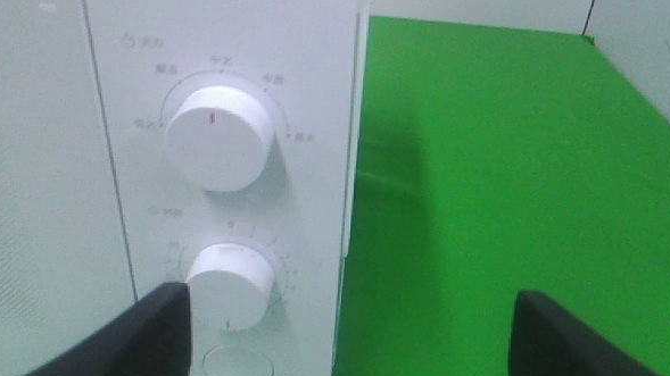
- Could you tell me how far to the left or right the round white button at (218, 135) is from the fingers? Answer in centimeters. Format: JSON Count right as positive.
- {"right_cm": -4.7}
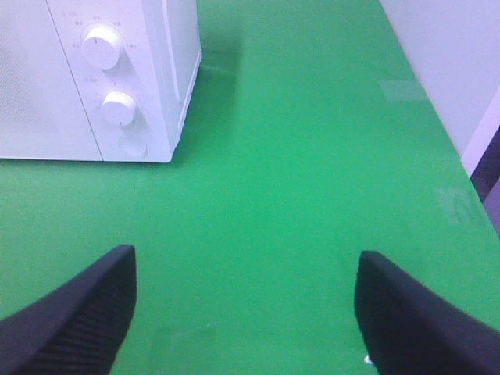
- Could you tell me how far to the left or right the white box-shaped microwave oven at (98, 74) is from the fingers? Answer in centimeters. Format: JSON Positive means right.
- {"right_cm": -15.6}
